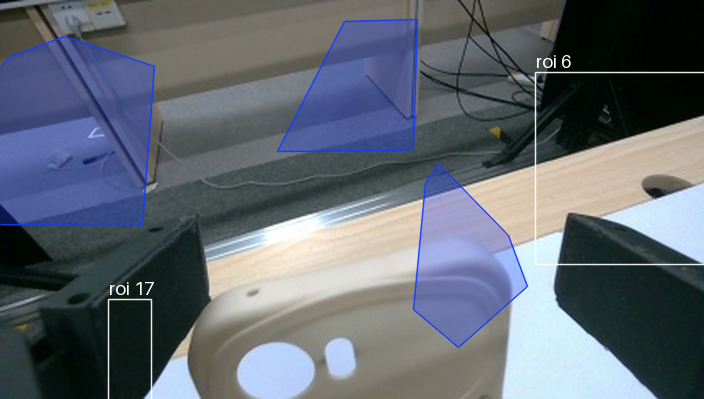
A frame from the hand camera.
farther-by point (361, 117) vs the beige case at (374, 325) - 1.677 m
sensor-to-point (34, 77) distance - 1.129 m
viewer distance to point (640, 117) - 1.170 m
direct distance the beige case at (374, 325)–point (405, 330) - 0.009 m
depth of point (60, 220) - 1.374 m
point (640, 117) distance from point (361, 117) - 1.084 m
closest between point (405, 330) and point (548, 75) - point (405, 330)
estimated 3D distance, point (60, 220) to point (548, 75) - 1.874 m
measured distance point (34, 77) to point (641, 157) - 1.550 m
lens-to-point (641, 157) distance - 0.395 m
